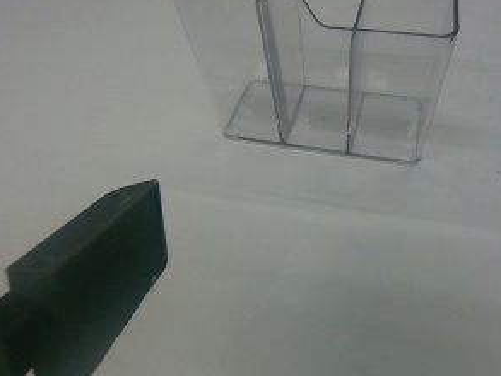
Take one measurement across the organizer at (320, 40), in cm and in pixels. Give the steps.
Real size ≈ 12.3 cm
Opposite edges: (199, 64), (447, 64)
Size in pixels = 447 − 199 = 248 px
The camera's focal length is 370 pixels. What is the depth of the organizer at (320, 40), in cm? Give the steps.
Distance = focal length × real size / size in pixels = 370 × 12.3 / 248 = 18.4 cm
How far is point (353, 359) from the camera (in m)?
0.158
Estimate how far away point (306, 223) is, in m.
0.201
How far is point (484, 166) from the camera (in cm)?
21.7
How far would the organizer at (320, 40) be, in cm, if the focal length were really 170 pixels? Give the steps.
Distance = focal length × real size / size in pixels = 170 × 12.3 / 248 = 8.4 cm
